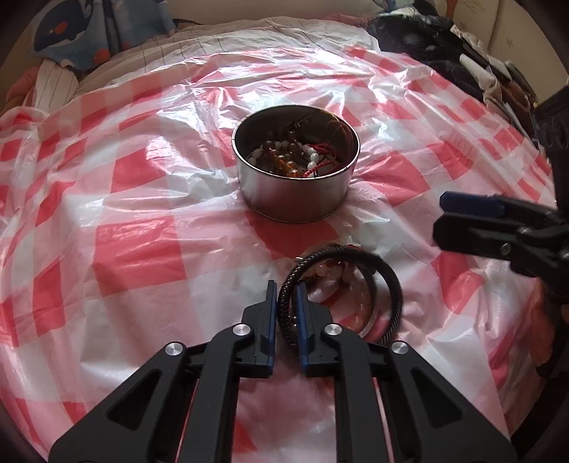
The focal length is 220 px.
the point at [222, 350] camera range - 0.066 m
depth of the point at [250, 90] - 0.264 m
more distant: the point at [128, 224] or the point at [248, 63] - the point at [248, 63]
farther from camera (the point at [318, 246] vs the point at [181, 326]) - the point at [318, 246]
